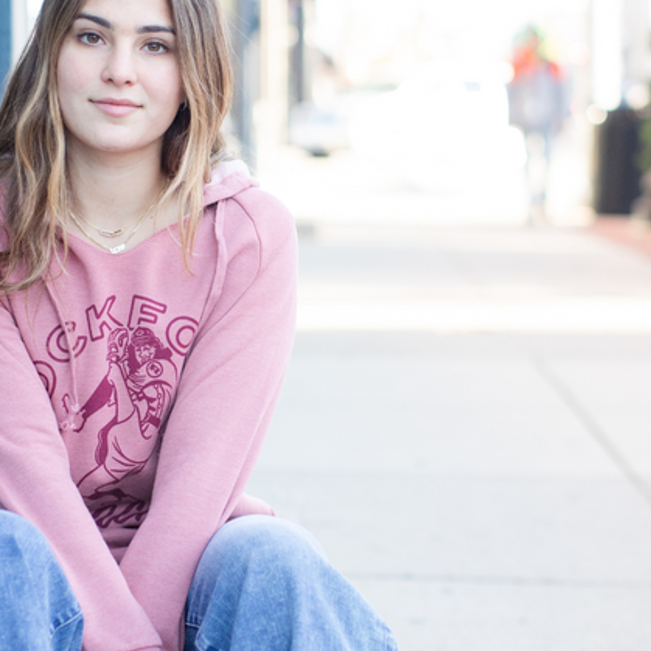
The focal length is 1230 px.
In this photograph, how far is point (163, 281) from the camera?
2.13 metres

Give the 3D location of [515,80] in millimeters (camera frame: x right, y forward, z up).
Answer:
(2064, 13601, 2676)

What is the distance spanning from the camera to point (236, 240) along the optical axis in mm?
2138

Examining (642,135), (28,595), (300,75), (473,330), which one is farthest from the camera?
(300,75)

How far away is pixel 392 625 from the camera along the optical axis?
3.10 metres

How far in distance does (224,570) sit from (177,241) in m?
0.60

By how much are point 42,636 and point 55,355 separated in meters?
0.57

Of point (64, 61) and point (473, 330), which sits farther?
point (473, 330)

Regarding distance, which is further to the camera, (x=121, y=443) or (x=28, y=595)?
(x=121, y=443)

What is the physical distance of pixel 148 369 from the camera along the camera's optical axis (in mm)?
2108

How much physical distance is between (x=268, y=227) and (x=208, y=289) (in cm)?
15

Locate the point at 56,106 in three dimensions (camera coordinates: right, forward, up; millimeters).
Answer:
(-464, 2120, 378)

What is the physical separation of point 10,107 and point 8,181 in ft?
0.49

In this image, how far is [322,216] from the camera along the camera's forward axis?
13261 mm

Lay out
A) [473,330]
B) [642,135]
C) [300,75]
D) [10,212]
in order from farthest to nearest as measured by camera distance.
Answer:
1. [300,75]
2. [642,135]
3. [473,330]
4. [10,212]

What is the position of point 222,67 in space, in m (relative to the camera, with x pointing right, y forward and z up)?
(-0.18, 2.21, 0.46)

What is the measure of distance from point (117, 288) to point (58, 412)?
0.77 ft

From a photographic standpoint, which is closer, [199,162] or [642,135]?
[199,162]

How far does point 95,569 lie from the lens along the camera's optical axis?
186 cm

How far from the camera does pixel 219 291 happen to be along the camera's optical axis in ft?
6.99

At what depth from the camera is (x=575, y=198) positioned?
16588 mm

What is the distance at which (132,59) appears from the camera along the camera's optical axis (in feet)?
6.89

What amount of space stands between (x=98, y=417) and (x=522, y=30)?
41.7 feet
